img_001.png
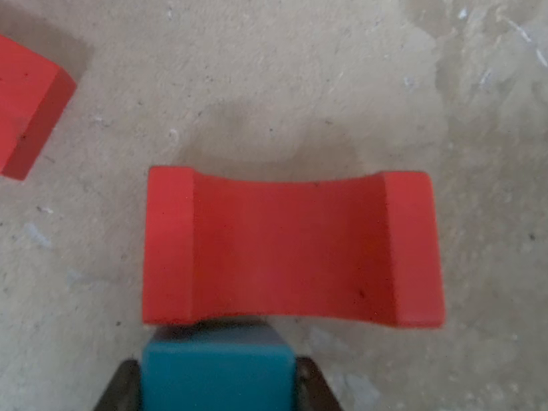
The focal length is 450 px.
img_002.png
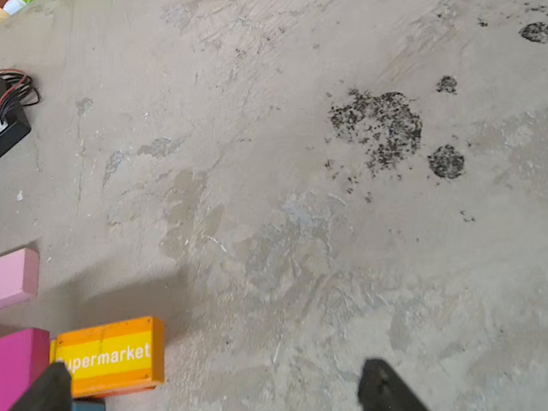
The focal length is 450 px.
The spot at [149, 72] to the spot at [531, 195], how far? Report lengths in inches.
About 10.7 inches, straight-line.
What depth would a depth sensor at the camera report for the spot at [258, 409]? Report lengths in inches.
It's 9.8 inches away.
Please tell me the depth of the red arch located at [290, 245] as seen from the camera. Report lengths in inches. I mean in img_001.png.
4.1 inches, roughly.
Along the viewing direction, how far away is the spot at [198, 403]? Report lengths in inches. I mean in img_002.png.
Somewhere near 10.1 inches.
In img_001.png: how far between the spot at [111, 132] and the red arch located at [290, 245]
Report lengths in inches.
Estimated: 2.2 inches.
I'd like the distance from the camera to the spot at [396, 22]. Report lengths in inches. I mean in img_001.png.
The depth is 5.4 inches.
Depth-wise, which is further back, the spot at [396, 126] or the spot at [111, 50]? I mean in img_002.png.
the spot at [111, 50]
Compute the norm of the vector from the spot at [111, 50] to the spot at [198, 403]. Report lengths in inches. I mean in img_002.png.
Looks like 10.9 inches.
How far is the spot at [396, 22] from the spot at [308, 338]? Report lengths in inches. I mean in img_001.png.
It comes to 3.5 inches.
